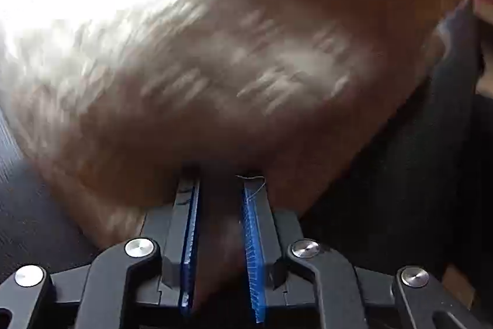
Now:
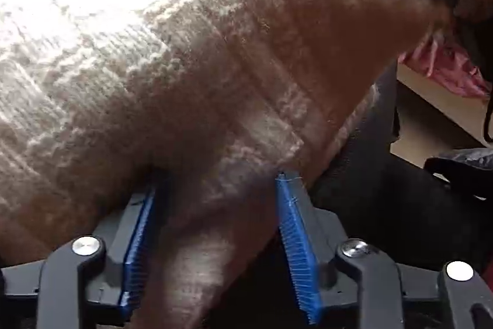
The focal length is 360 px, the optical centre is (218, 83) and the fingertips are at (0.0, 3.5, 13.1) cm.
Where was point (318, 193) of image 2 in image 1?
[398, 140]
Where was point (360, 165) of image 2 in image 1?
[442, 107]
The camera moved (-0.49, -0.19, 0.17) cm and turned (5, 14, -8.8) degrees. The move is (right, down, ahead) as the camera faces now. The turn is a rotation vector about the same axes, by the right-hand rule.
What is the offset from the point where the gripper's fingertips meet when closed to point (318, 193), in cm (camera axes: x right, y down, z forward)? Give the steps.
Same point in image 1: (398, 140)
Lens distortion: too large to triangulate
Depth ≈ 22.3 cm
Right of the camera ≈ 6.6 cm
Down from the camera ≈ 7.2 cm
From the fingertips = (right, down, depth) - fingertips = (6.6, 7.2, 22.3) - (0.0, 3.5, 13.1) = (6.6, 3.7, 9.2) cm
Between the fingers? no
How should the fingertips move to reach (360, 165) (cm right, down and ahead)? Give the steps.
Same point in image 1: (442, 107)
Lens distortion: too large to triangulate
Depth ≈ 25.3 cm
Right of the camera ≈ 10.8 cm
Down from the camera ≈ 6.2 cm
From the fingertips = (right, down, depth) - fingertips = (10.8, 6.2, 25.3) - (0.0, 3.5, 13.1) = (10.8, 2.7, 12.2) cm
Between the fingers? no
